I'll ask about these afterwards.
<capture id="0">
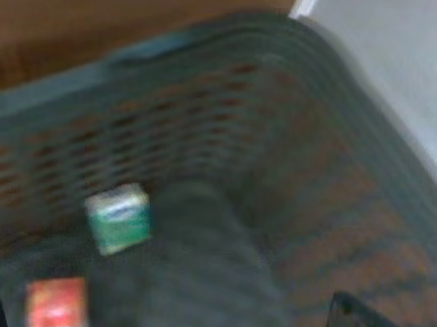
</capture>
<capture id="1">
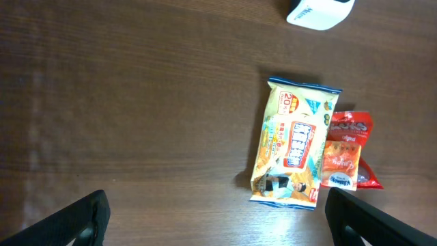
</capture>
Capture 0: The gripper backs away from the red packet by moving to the right.
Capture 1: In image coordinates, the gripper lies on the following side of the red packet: left.
